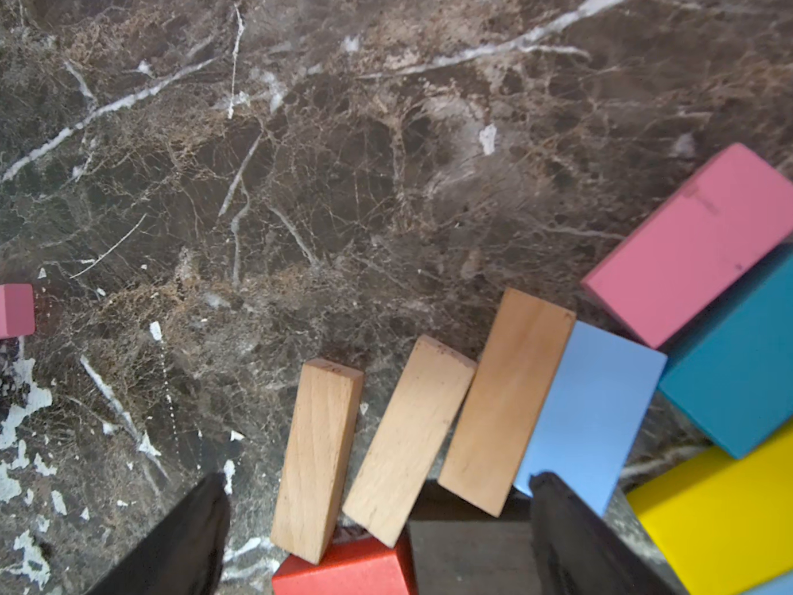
d(the blue block at (608, 371), the pink block at (739, 207)): 0.063 m
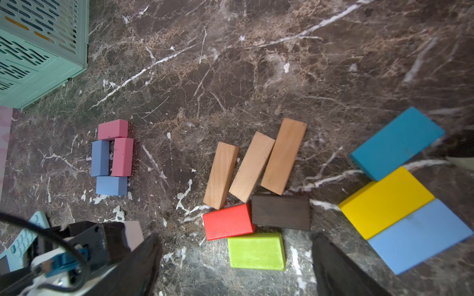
d(the red block at (227, 222), the lime-green block at (255, 250)): 0.040 m
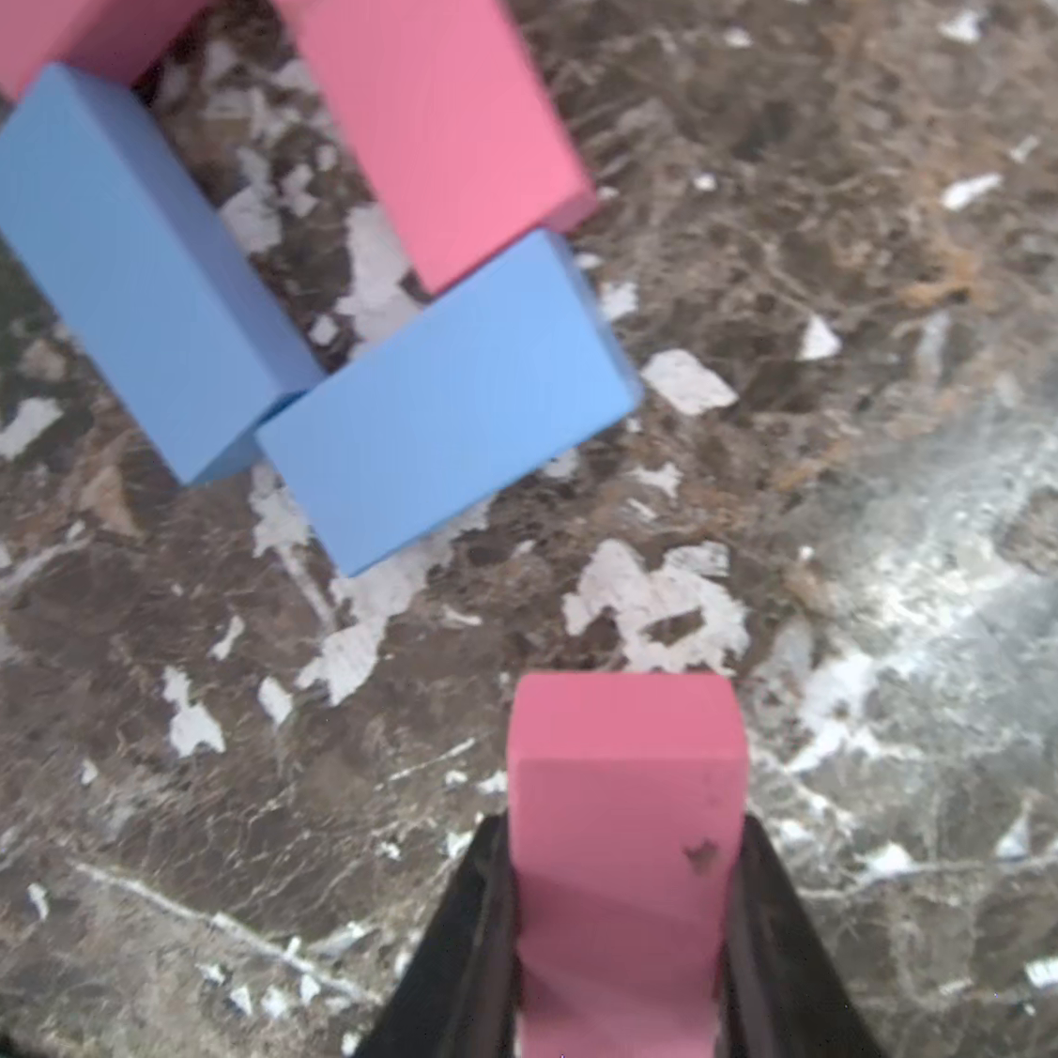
d(the pink building block at (625, 746), the light-blue block at (106, 219)): 0.114 m
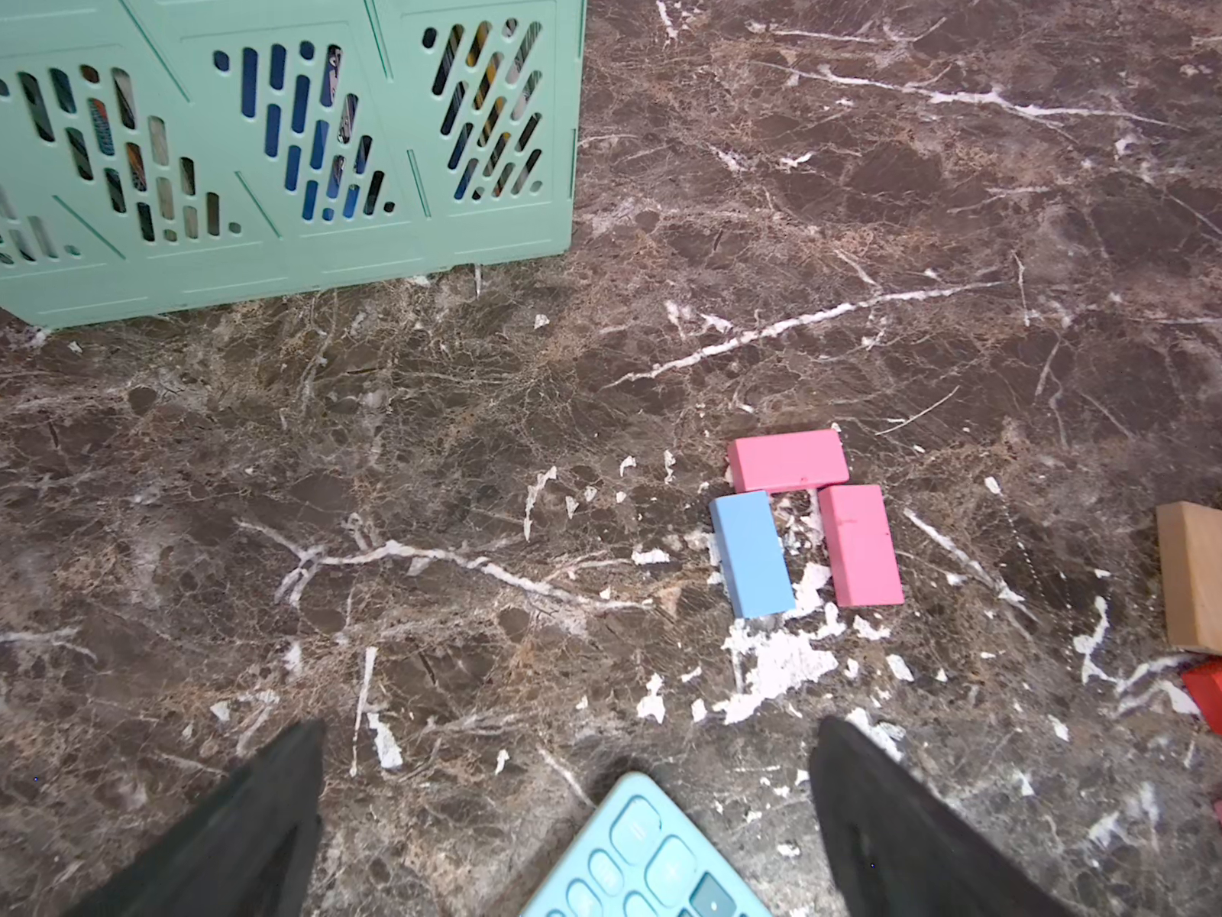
d(the calculator at (638, 867), the pink building block at (851, 507)): 0.198 m
